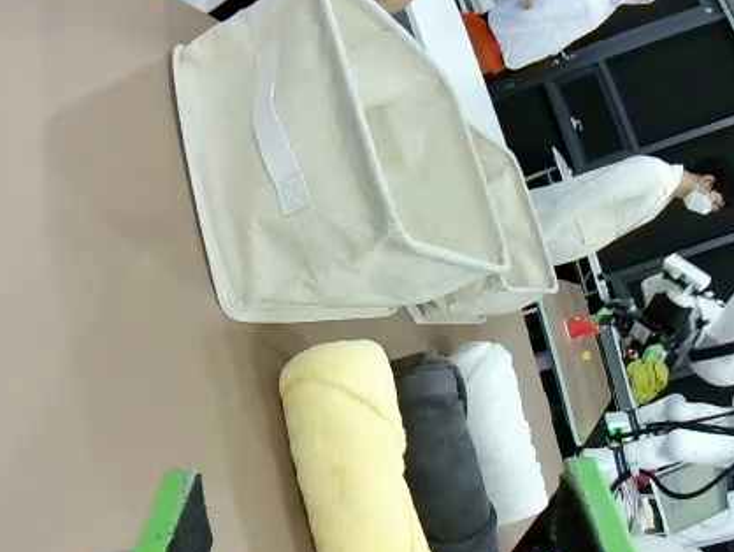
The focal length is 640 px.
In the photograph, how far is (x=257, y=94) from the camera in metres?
0.415

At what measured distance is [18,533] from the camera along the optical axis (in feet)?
0.770

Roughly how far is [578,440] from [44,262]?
2.120 metres

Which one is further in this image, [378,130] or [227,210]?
[378,130]

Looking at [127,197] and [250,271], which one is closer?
[127,197]

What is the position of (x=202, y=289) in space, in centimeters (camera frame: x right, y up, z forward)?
(-10.8, -0.8, 40.8)

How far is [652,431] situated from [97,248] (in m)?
2.340

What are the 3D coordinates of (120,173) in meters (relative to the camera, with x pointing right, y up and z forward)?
(-0.153, 0.065, 0.371)

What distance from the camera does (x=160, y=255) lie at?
382mm

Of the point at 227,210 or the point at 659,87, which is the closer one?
the point at 227,210

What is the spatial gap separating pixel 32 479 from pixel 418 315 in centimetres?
50.6

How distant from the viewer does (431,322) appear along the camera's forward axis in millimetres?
739

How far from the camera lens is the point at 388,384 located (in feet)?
1.425

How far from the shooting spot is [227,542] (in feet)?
1.141

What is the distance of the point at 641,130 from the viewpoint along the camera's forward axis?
156.90 inches

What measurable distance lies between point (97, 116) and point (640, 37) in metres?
4.327

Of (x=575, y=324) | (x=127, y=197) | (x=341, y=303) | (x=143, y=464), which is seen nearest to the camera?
(x=143, y=464)

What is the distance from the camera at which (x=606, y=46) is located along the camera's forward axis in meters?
3.974

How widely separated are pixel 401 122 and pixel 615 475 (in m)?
1.945

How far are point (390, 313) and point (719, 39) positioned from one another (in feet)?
13.813

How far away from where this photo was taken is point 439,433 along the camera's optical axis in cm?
52.7

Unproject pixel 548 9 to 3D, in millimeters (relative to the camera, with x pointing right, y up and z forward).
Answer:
(728, 1079, 2348)

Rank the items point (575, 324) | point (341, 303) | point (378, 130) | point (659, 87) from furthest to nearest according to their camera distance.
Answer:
point (659, 87) → point (575, 324) → point (378, 130) → point (341, 303)
